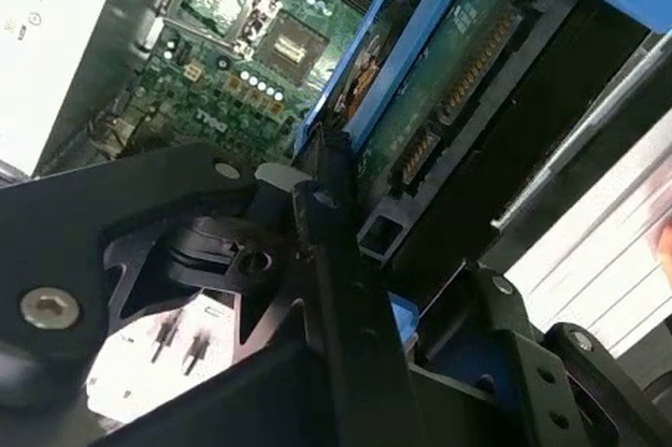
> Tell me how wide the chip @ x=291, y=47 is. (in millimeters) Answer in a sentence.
My estimate is 39 mm.
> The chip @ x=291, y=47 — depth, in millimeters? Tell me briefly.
Close to 428 mm.
